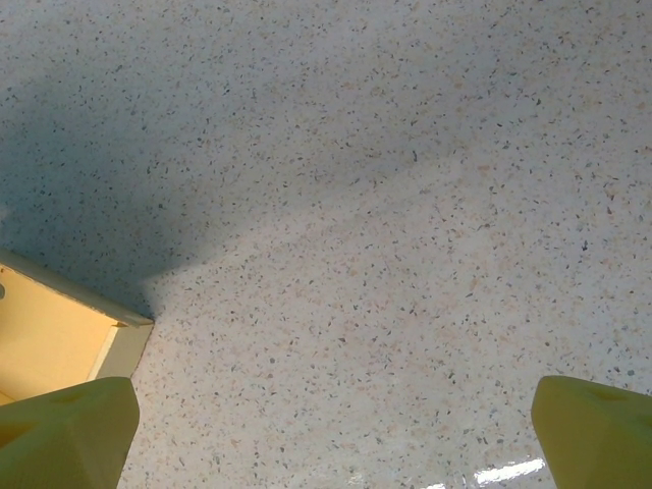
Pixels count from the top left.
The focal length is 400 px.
- Which is closer to where the photo was taken from, pixel (228, 280) or pixel (3, 127)?
= pixel (228, 280)
- Which is closer to where the photo was taken from, pixel (36, 242) or pixel (620, 272)?
= pixel (620, 272)
- Which is closer to where the photo was taken from, pixel (143, 383) or pixel (69, 91)?
= pixel (143, 383)
- Depth to pixel (334, 148), please. Report lengths in meters. Number only.
= 0.282
- Pixel (3, 127) is how far from pixel (69, 91), in meters? Number only.
= 0.070
- distance pixel (228, 280) and pixel (143, 383)
Report lengths in meters. Number only.
= 0.098
